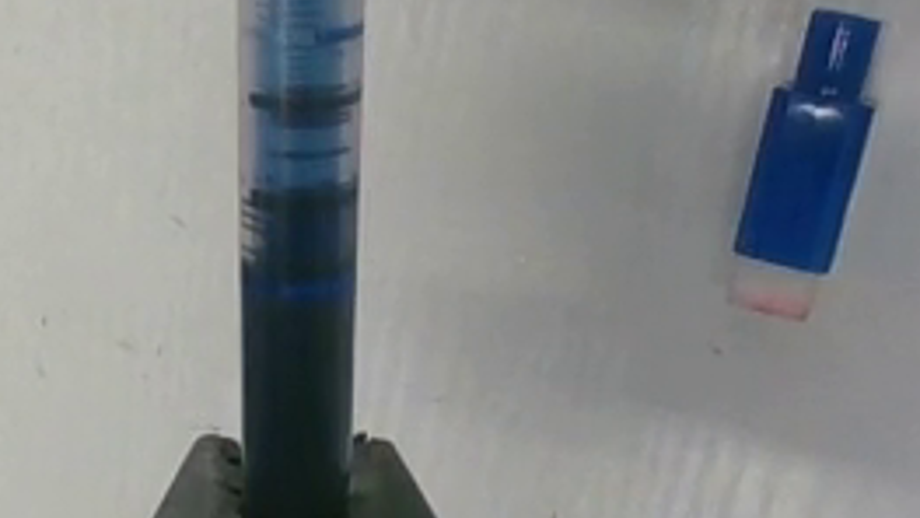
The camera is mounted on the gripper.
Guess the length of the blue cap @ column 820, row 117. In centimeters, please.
about 3.3 cm
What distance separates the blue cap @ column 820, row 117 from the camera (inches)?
about 6.9 in
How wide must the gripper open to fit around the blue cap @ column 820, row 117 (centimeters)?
about 1.3 cm
